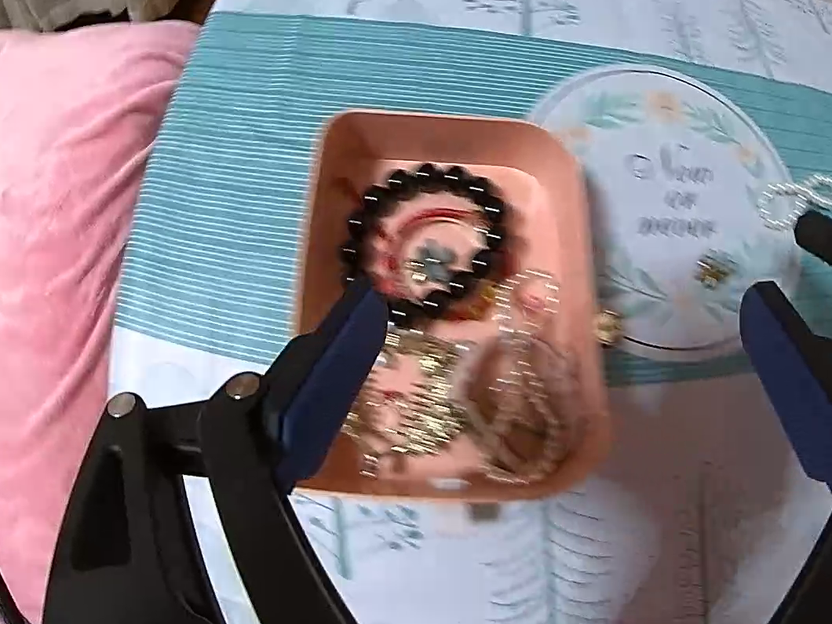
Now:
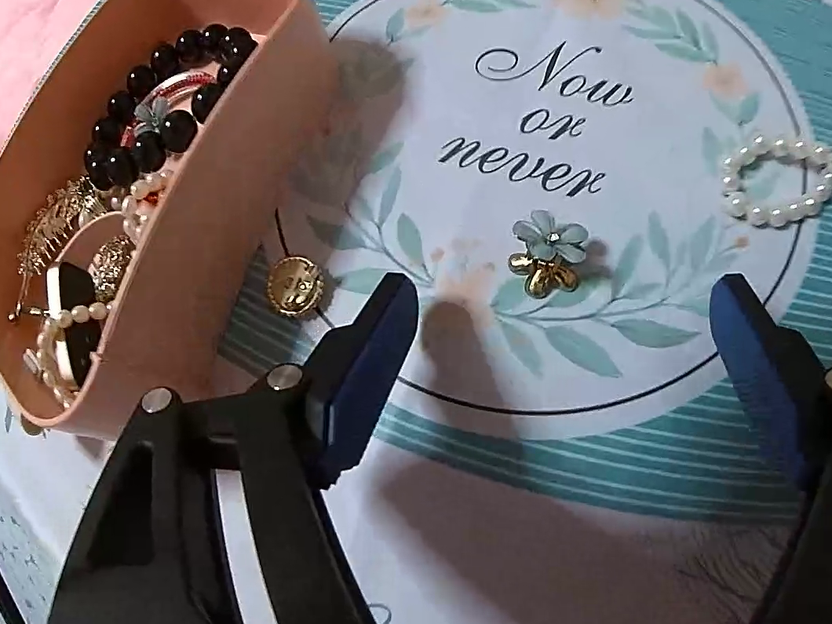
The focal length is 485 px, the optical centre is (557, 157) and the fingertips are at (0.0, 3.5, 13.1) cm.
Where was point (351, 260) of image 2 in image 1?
[622, 301]
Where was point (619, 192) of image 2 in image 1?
[725, 229]
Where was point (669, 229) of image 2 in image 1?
[748, 242]
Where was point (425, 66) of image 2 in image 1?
[601, 175]
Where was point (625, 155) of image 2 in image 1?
[721, 210]
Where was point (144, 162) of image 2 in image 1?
[460, 293]
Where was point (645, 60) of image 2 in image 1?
[706, 148]
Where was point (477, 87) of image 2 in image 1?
[637, 184]
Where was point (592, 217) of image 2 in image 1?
[722, 245]
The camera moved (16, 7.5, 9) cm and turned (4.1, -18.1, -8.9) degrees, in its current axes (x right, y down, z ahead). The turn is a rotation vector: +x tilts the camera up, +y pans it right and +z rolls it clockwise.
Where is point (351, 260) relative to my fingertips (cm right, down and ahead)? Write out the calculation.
In image 1: (622, 301)
Lens distortion: large, but it has little effect on this depth
Corrected for the turn = (622, 301) rotated by (-4.1, 18.1, 8.9) degrees = (764, 378)
Disparity in x = 764 − 351 = 413 px
Pixels from centre = 764 − 557 = 207 px
Depth = (focal length × move right − pixels from centre × move ahead) / disparity = (485 × 16 − 207 × 9) / 413 = (7760 − 1863) / 413 = 5897 / 413 = 14.3 cm
Right of the camera ≈ -6.6 cm
Down from the camera ≈ 3.3 cm
From the fingertips = (right, down, depth) − fingertips = (-6.6, 3.3, 14.3) − (0.0, 3.5, 13.1) = (-6.6, -0.2, 1.2) cm
Between the fingers? no
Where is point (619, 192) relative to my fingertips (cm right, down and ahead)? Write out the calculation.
In image 1: (725, 229)
Lens distortion: small
Corrected for the turn = (725, 229) rotated by (-4.1, 18.1, 8.9) degrees = (909, 326)
Disparity in x = 909 − 619 = 290 px
Pixels from centre = 909 − 557 = 352 px
Depth = (focal length × move right − pixels from centre × move ahead) / disparity = (485 × 16 − 352 × 9) / 290 = (7760 − 3168) / 290 = 4592 / 290 = 15.8 cm
Right of the camera = (x − centre x) × depth / focal length = (619 − 557) × 15.8 / 485 = 2.0 cm
Down from the camera = (y − centre y) × depth / focal length = (192 − 157) × 15.8 / 485 = 1.1 cm
From the fingertips = (right, down, depth) − fingertips = (2.0, 1.1, 15.8) − (0.0, 3.5, 13.1) = (2.0, -2.4, 2.7) cm
Between the fingers? no
